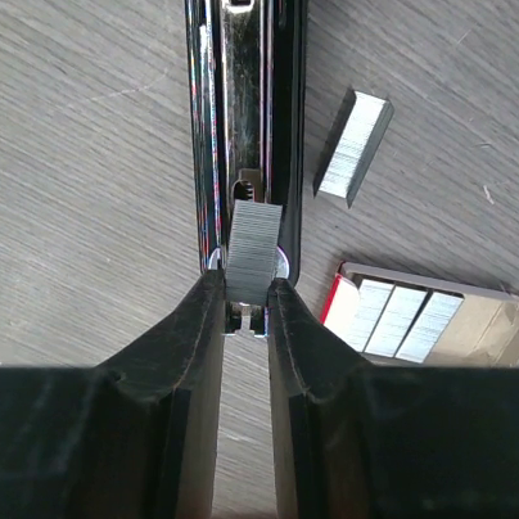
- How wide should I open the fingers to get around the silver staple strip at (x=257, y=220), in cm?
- Somewhere near 1.2 cm.
